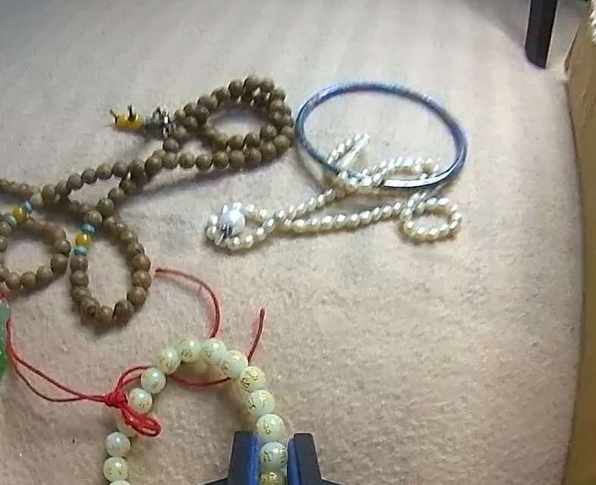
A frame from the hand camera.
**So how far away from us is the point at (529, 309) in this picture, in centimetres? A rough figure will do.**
About 15 cm

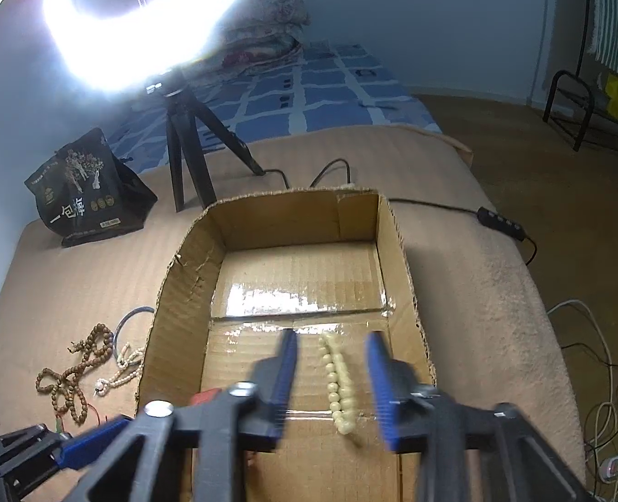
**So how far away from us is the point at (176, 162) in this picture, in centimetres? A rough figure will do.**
About 31 cm

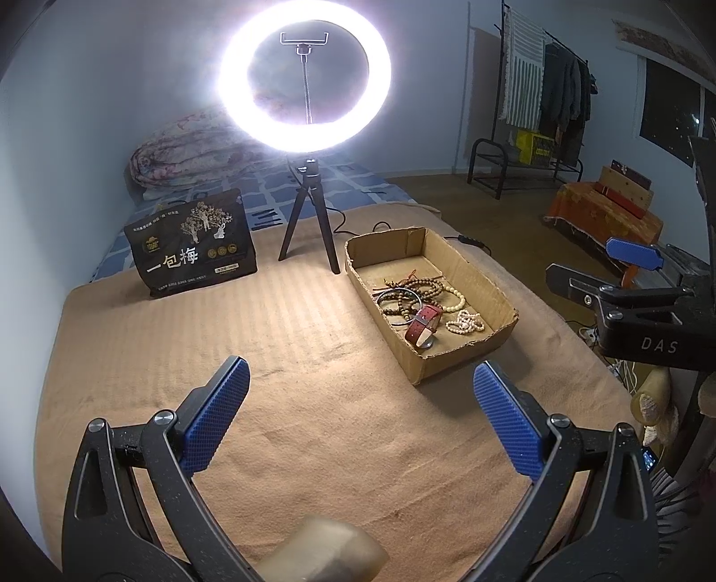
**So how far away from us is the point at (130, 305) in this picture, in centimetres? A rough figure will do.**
About 41 cm

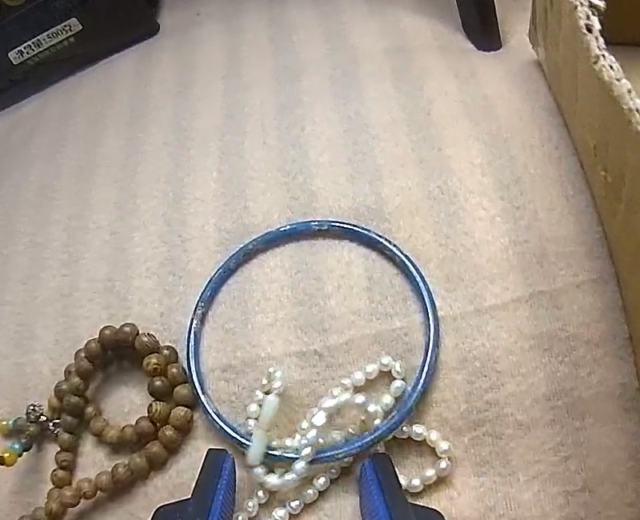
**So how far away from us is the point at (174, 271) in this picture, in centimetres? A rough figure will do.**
About 15 cm

